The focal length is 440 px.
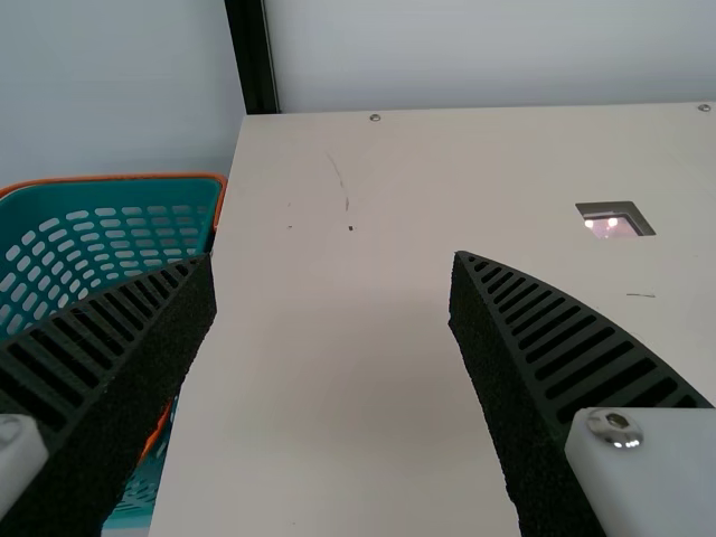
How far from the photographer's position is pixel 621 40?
0.561 metres

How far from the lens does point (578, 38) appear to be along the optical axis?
556 millimetres

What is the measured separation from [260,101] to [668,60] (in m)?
0.548

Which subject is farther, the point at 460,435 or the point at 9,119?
the point at 9,119

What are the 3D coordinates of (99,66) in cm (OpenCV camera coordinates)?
(-32.8, -24.7, 54.7)

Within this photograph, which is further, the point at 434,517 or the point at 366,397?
the point at 366,397

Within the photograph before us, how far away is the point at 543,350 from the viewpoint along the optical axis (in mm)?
91

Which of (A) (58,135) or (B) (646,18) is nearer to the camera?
(B) (646,18)

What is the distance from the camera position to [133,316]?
9.9 cm

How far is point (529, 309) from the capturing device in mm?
101

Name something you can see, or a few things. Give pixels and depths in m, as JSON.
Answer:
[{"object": "teal basket", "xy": [107, 229], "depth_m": 0.580}]

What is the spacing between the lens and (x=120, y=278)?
2.056ft

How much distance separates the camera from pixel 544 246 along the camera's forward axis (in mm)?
409

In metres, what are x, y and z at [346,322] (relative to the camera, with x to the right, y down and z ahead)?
(-0.010, 0.049, 0.352)

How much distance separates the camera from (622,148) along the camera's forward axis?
0.510 m

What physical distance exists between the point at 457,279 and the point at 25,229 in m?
0.574

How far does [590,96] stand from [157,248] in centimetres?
64.7

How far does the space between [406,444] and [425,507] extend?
39 millimetres
